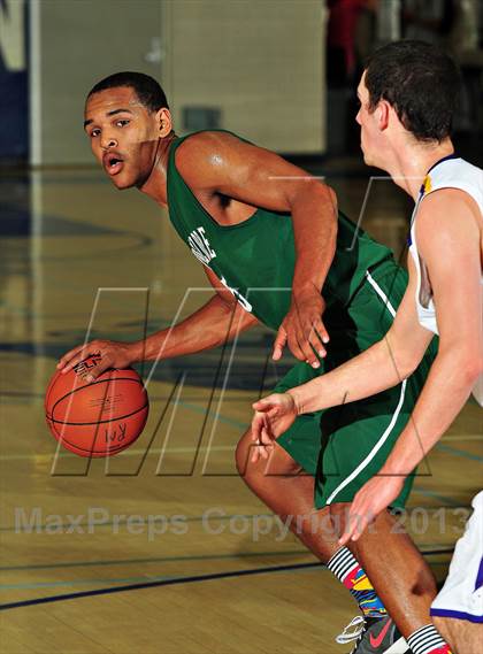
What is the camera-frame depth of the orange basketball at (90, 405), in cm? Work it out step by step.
Opposite edges: (44, 406), (149, 406)
Physical span across the view ≈ 26.7 cm
Span in pixels = 149 − 44 = 105 px
Focal length ≈ 2770 px
Distance from the camera = focal length × physical span / span in pixels = 2770 × 26.7 / 105 = 704.4 cm
